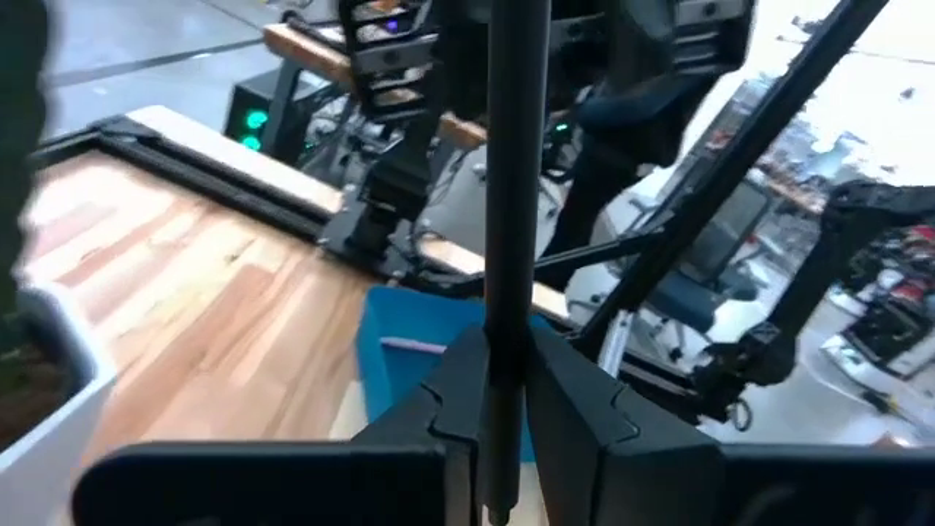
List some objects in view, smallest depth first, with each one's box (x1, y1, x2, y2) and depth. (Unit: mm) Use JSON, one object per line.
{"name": "white container", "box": [0, 285, 117, 526], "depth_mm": 222}
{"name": "blue plastic bin", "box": [356, 286, 533, 462], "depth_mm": 534}
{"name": "pink pen", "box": [380, 336, 446, 355], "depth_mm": 570}
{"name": "black computer tower", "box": [224, 70, 343, 167], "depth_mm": 1879}
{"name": "black office chair", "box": [608, 181, 771, 359], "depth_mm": 2669}

